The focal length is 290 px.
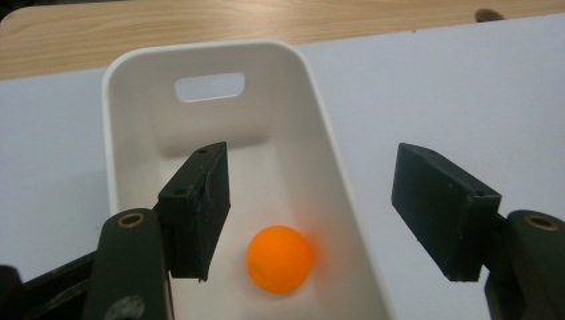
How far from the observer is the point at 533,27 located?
352mm

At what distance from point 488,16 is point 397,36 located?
178 mm

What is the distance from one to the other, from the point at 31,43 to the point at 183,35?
133 mm

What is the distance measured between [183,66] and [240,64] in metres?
0.030

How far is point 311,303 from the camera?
19.3cm

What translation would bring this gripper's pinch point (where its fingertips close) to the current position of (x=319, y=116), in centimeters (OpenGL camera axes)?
(0.8, 2.3, -3.0)

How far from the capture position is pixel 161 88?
15.8 centimetres

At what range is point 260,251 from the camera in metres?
0.182

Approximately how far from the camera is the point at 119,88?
13.4 cm

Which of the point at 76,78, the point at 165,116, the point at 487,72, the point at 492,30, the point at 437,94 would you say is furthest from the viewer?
the point at 492,30

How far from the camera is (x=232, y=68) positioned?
0.161 metres

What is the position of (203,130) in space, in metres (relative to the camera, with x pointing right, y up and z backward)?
(-0.054, 0.021, -0.198)

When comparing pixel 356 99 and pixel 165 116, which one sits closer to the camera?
pixel 165 116

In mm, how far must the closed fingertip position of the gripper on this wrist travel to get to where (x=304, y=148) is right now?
58

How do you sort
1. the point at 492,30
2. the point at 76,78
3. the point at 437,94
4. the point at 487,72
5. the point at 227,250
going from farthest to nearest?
the point at 492,30 → the point at 487,72 → the point at 437,94 → the point at 76,78 → the point at 227,250

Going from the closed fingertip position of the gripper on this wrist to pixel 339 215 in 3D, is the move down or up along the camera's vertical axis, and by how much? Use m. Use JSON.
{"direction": "down", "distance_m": 0.025}

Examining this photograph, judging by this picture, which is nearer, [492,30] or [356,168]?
[356,168]

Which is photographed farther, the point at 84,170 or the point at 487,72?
the point at 487,72

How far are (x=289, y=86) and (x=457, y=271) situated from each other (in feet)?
0.412

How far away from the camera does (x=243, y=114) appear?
19.6 cm

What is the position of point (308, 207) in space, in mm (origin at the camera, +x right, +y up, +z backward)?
(16, -30, -182)

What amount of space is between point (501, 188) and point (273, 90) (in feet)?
0.744

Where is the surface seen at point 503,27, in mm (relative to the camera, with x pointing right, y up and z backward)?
(265, 160, -345)

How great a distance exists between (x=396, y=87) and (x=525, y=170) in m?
0.142

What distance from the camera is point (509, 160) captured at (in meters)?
0.271

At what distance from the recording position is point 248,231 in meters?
0.205

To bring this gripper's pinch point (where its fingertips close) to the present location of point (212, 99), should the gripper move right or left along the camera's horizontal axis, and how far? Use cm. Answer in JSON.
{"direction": "left", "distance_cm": 5.3}
